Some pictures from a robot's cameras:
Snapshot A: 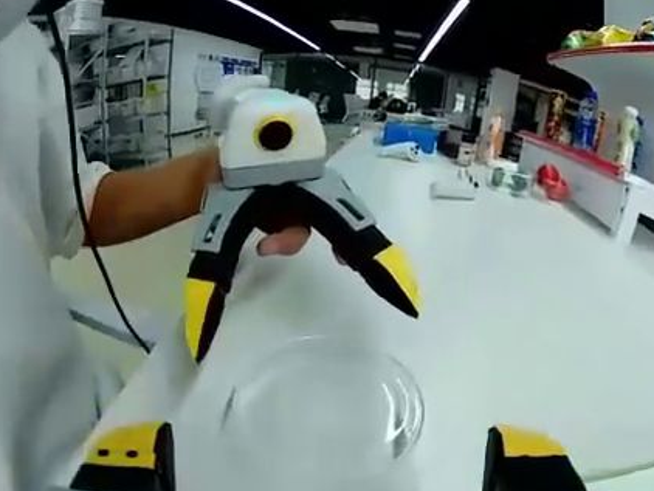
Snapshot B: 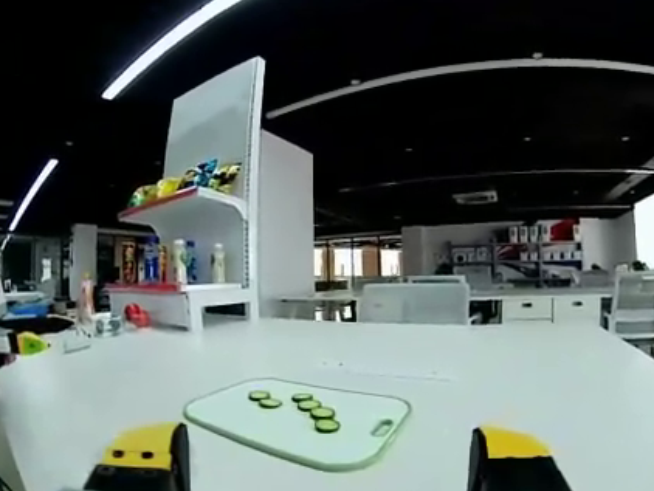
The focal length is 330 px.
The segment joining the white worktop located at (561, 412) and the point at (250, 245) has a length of 1312 millimeters.
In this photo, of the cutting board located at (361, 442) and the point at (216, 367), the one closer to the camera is the cutting board located at (361, 442).
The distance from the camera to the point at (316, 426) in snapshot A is 166 millimeters.
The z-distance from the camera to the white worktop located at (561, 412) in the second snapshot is 303 millimeters.
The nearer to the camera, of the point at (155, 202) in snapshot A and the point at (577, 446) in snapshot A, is the point at (577, 446) in snapshot A.
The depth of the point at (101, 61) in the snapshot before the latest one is 3155 millimeters.
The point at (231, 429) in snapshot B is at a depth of 335 millimeters.
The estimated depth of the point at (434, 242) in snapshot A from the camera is 410 millimeters.
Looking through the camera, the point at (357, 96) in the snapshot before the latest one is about 5816 millimeters away.
